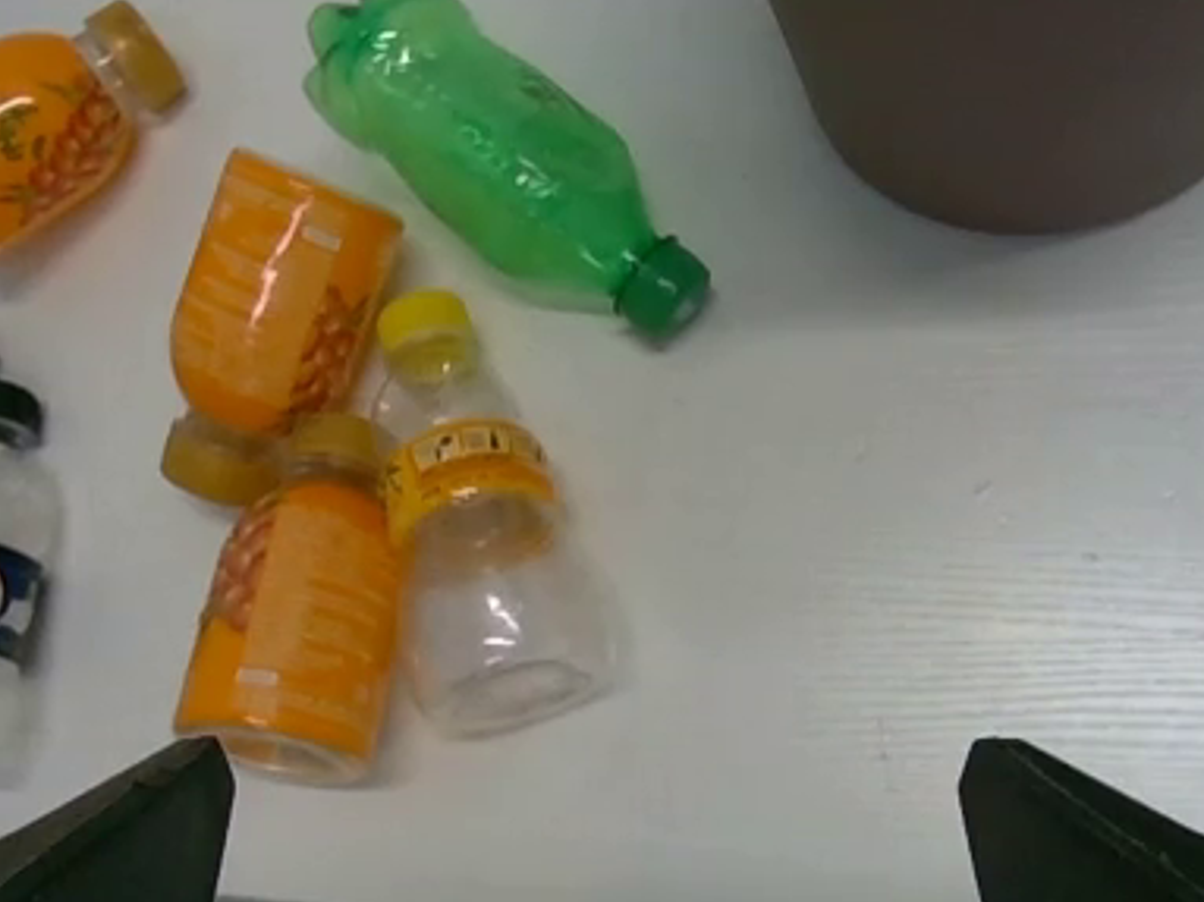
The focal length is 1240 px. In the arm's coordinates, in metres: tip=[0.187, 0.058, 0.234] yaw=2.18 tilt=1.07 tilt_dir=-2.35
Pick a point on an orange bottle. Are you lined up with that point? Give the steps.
Orange bottle: at (14, 136)
Spot straight below the gripper: (851, 798)
Gap right in the image ≈ -0.292 m
Gap up in the image ≈ 0.247 m
Image right, in the arm's axes = (cos(yaw), sin(yaw)) = (cos(2.18), sin(2.18)) = (-0.572, 0.820)
Image up, in the arm's axes = (-sin(yaw), cos(yaw)) = (-0.820, -0.572)
Move = gap right · image right + gap up · image up = -0.292 · (-0.572, 0.820) + 0.247 · (-0.820, -0.572) = (-0.036, -0.381) m
Goal = tip + move = (0.187, 0.058) + (-0.036, -0.381) = (0.151, -0.323) m
Length of the move = √((-0.036)² + (-0.381)²) = 0.383 m
Lined up (within 0.02 m)? 0.383 ≥ 0.02, so no
